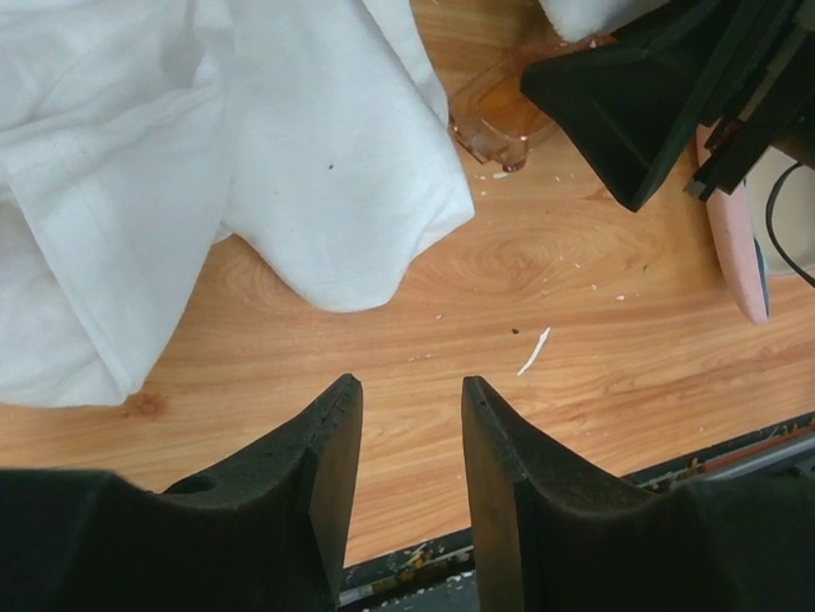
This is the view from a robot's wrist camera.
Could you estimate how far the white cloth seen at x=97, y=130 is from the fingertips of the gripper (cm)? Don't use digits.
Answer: Eleven centimetres.
